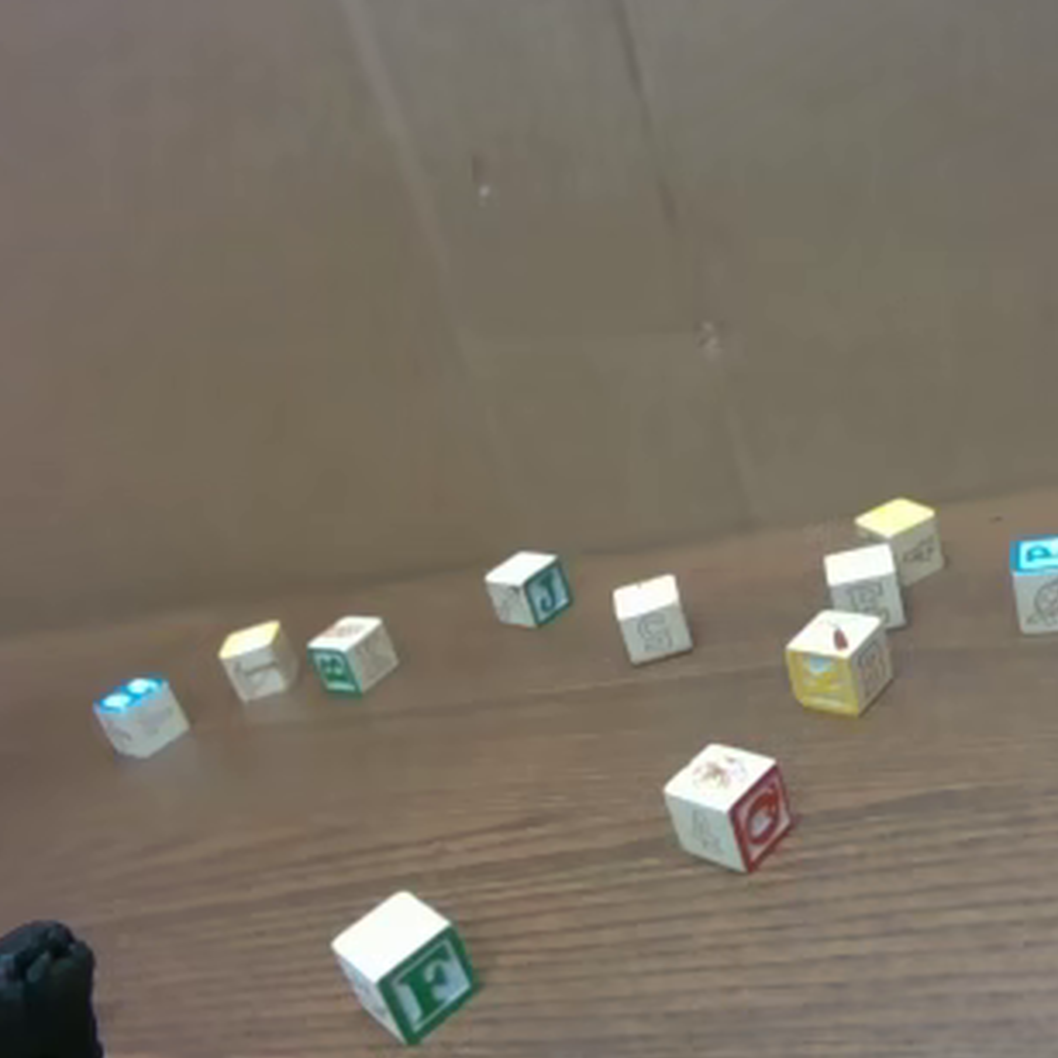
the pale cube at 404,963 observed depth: 34.8 cm
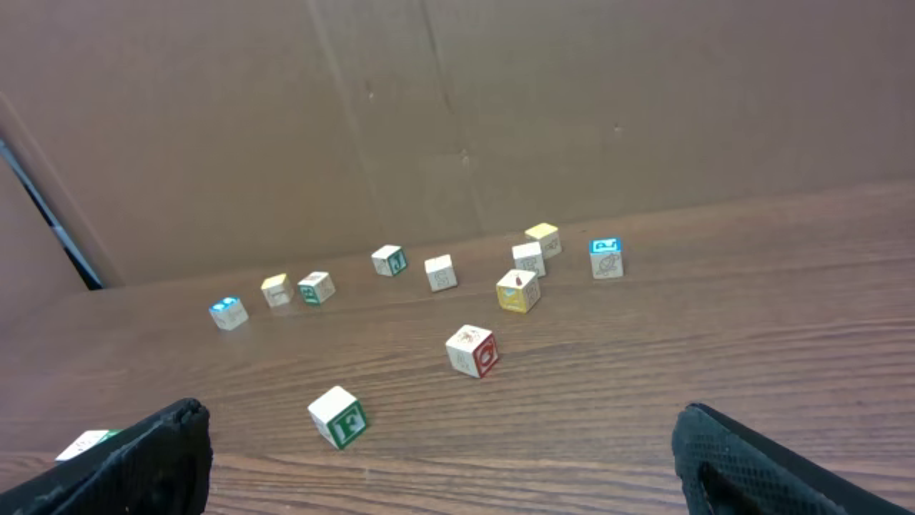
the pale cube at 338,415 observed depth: 34.8 cm
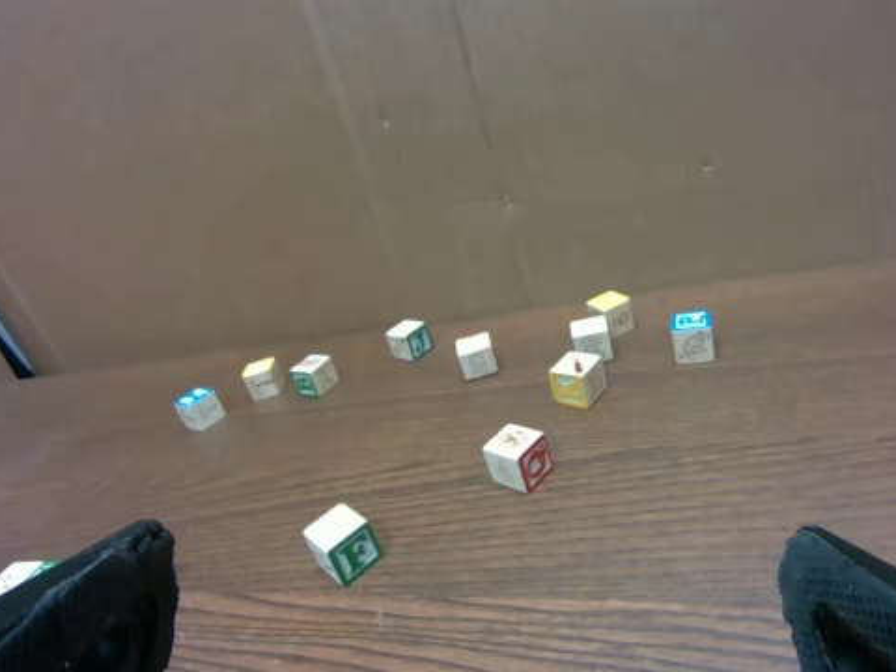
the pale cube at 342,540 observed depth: 34.7 cm
